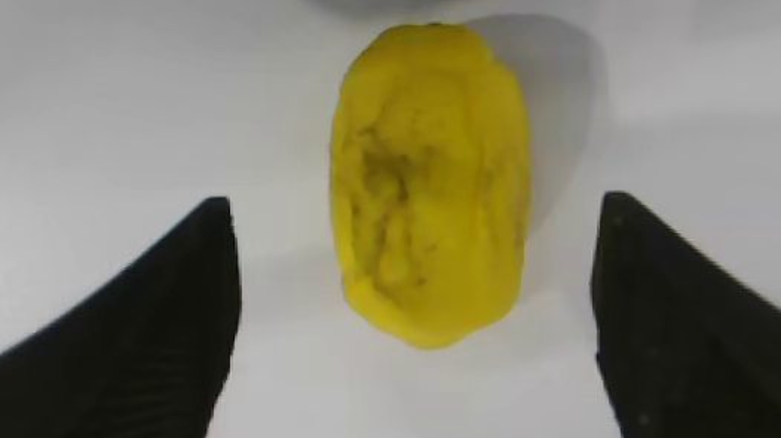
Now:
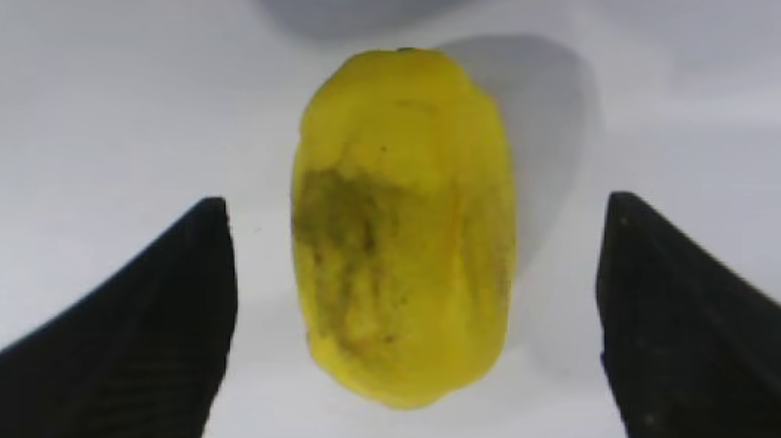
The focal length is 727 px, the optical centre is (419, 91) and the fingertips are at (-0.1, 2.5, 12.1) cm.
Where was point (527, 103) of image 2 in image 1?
[542, 77]
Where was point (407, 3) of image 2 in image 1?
out of view
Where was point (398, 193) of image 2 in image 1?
[429, 151]
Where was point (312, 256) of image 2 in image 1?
[350, 207]
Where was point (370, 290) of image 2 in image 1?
[403, 238]
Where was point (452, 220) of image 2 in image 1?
[477, 177]
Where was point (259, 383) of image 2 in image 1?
[292, 325]
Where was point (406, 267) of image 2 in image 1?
[435, 218]
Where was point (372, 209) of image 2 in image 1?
[405, 165]
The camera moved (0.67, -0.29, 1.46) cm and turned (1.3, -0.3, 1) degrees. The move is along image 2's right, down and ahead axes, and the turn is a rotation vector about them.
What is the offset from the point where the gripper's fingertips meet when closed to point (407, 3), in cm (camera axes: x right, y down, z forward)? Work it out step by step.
Match in image 1: out of view, so can't triangulate
Depth by eye ~ 17.4 cm
Right of the camera = (x - centre x) * depth / focal length = (407 - 419) * 17.4 / 727 = -0.3 cm
Down from the camera = (y - centre y) * depth / focal length = (3 - 91) * 17.4 / 727 = -2.1 cm
Offset = (right, down, depth) - fingertips = (-0.3, -2.1, 17.4) - (-0.1, 2.5, 12.1) = (-0.2, -4.6, 5.3) cm
If I closed now, would that point be between the fingertips? no
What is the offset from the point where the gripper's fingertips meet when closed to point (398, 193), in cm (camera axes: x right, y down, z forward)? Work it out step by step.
Match in image 1: (429, 151)
Lens distortion: small
Corrected for the turn = (429, 151) rotated by (-1.3, 0.3, -1) degrees = (434, 167)
Parallax in x = 434 - 398 = 36 px
Pixels from centre = 434 - 419 = 15 px
Depth = (focal length * move right - pixels from centre * move ahead) / parallax = (727 * 0.67 - 15 * 1.46) / 36 = (487.09 - 21.9) / 36 = 465.19 / 36 = 12.9 cm
Right of the camera = (x - centre x) * depth / focal length = (398 - 419) * 12.9 / 727 = -0.4 cm
Down from the camera = (y - centre y) * depth / focal length = (193 - 91) * 12.9 / 727 = 1.8 cm
Offset = (right, down, depth) - fingertips = (-0.4, 1.8, 12.9) - (-0.1, 2.5, 12.1) = (-0.3, -0.7, 0.8) cm
If I closed now, would that point be between the fingertips? maybe
